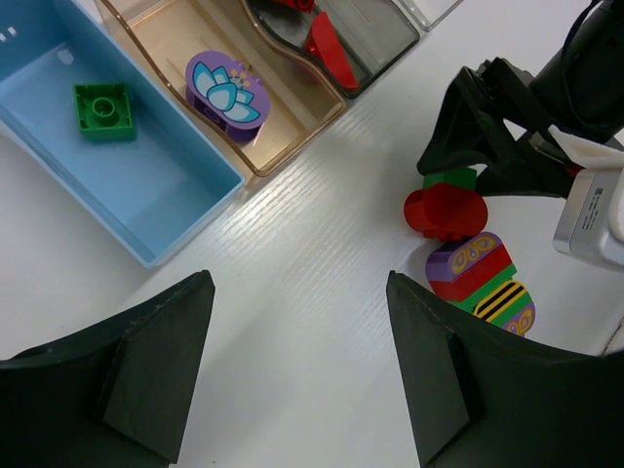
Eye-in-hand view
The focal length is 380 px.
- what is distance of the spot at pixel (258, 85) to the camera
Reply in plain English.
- 27.0 cm from the camera.
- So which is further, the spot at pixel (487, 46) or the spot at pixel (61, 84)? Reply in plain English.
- the spot at pixel (487, 46)
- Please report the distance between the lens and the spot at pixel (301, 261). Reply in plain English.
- 30.3 cm, roughly.
